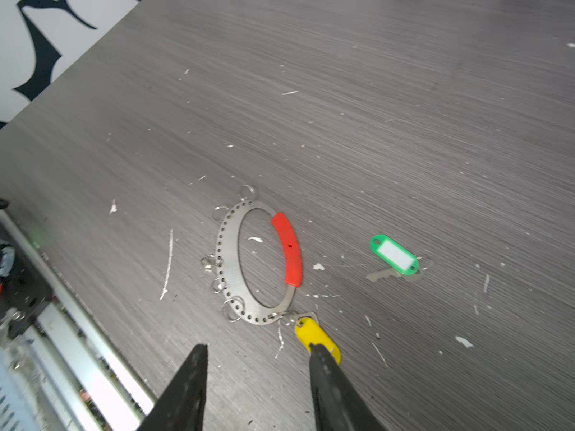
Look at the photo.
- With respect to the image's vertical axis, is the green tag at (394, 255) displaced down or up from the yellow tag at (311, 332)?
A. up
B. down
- A. up
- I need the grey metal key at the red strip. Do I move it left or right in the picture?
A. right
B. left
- B. left
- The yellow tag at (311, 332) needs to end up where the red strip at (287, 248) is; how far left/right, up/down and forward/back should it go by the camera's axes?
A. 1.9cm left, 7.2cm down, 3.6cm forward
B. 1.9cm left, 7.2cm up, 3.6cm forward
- B. 1.9cm left, 7.2cm up, 3.6cm forward
